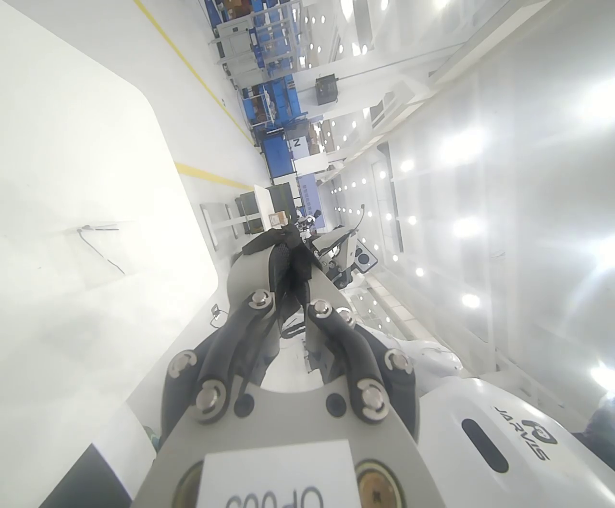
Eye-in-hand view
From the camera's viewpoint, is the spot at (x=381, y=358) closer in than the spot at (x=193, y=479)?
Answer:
No
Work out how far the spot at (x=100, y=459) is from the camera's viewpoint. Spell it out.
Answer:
Fifty-four centimetres
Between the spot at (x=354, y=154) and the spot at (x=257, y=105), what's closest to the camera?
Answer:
The spot at (x=257, y=105)
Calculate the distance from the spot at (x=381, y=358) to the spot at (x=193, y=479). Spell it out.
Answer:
Six centimetres
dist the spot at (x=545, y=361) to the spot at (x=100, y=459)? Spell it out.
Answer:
Five hundred thirty-three centimetres
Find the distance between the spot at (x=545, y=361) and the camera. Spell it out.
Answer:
Three hundred thirty-three centimetres
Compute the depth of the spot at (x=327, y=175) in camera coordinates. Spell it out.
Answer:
Six hundred forty-two centimetres
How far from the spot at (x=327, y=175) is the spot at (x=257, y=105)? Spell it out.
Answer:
Two hundred fifty-nine centimetres
